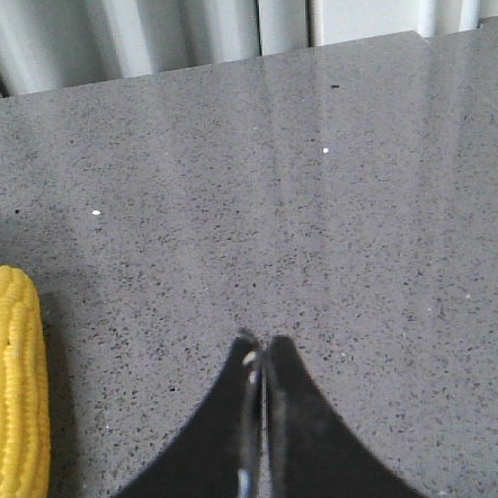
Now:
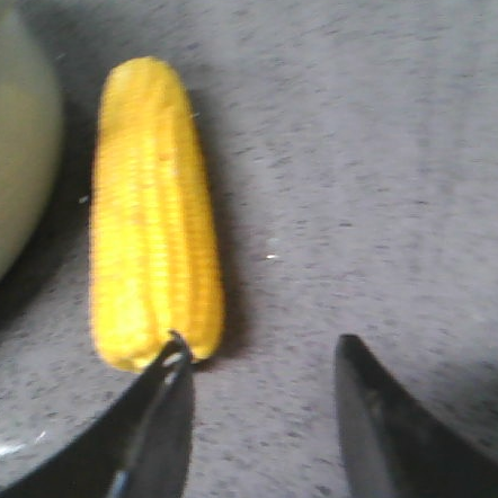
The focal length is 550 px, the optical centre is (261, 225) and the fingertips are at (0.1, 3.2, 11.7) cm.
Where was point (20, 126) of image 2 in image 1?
out of view
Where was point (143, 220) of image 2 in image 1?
out of view
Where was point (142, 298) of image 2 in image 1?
out of view
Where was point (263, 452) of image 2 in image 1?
out of view
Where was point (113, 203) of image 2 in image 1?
out of view
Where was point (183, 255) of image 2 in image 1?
[13, 423]
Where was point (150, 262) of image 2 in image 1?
out of view
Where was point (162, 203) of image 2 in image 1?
[0, 380]
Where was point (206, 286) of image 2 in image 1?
[33, 451]
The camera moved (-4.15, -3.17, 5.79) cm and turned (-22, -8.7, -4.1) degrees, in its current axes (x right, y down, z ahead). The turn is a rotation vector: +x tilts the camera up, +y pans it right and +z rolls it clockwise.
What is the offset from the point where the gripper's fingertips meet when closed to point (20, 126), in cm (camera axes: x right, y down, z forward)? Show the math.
In image 1: out of view, so can't triangulate
Depth ≈ 24.7 cm
Right of the camera = (x − centre x) × depth / focal length = (20 − 261) × 24.7 / 550 = -10.8 cm
Down from the camera = (y − centre y) × depth / focal length = (126 − 225) × 24.7 / 550 = -4.4 cm
From the fingertips = (right, down, depth) − fingertips = (-10.8, -4.4, 24.7) − (0.1, 3.2, 11.7) = (-10.9, -7.6, 13.0) cm
Is that point where the fingertips would close? no
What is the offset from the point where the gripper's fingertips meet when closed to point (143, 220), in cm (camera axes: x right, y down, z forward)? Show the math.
In image 1: out of view, so can't triangulate
Depth ≈ 21.9 cm
Right of the camera = (x − centre x) × depth / focal length = (143 − 261) × 21.9 / 550 = -4.7 cm
Down from the camera = (y − centre y) × depth / focal length = (220 − 225) × 21.9 / 550 = -0.2 cm
From the fingertips = (right, down, depth) − fingertips = (-4.7, -0.2, 21.9) − (0.1, 3.2, 11.7) = (-4.8, -3.4, 10.2) cm
Is that point where the fingertips would close? no
